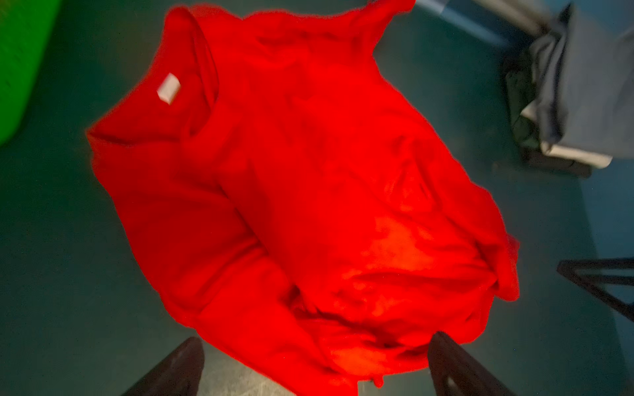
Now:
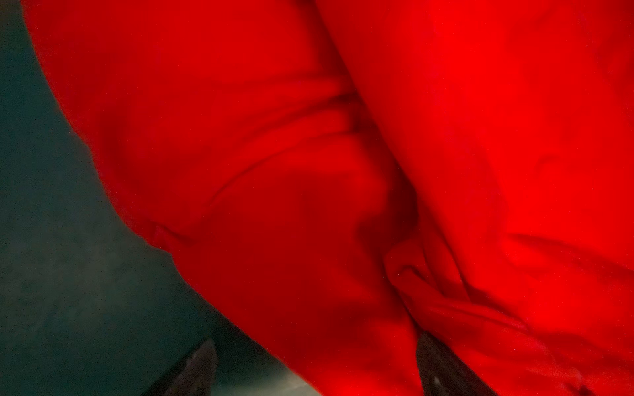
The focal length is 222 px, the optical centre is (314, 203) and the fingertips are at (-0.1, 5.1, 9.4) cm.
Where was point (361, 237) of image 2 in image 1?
[279, 298]
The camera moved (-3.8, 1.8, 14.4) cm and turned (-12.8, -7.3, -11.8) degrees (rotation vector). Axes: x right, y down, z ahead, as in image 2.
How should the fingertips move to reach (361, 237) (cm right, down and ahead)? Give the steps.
In image 1: (279, 298)
Lens distortion: small
Without the rotation = (279, 298) rotated by (12.8, 7.3, 11.8) degrees = (296, 237)
Parallax in x = 296 - 361 = -65 px
Pixels from centre = 296 - 314 = -18 px
Depth = (focal length * move right - pixels from centre * move ahead) / parallax = (222 * (-3.8) - (-18) * 14.4) / (-65) = (-843.6 - (-259.2)) / (-65) = -584.4 / (-65) = 9.0 cm
Right of the camera = (x - centre x) * depth / focal length = (361 - 314) * 9.0 / 222 = 1.9 cm
Down from the camera = (y - centre y) * depth / focal length = (237 - 203) * 9.0 / 222 = 1.4 cm
From the fingertips = (right, down, depth) - fingertips = (1.9, 1.4, 9.0) - (-0.1, 5.1, 9.4) = (2.0, -3.7, -0.4) cm
Is that point where the fingertips would close? no
